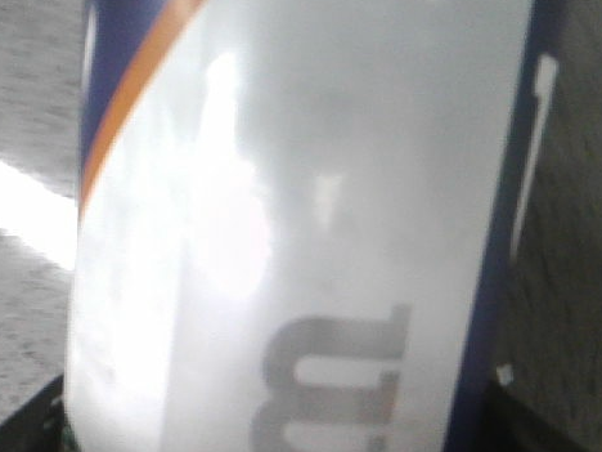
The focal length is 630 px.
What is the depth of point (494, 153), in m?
0.077
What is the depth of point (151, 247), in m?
0.078
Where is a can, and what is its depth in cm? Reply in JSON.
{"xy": [311, 124], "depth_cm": 7.2}
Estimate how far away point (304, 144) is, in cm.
7.2
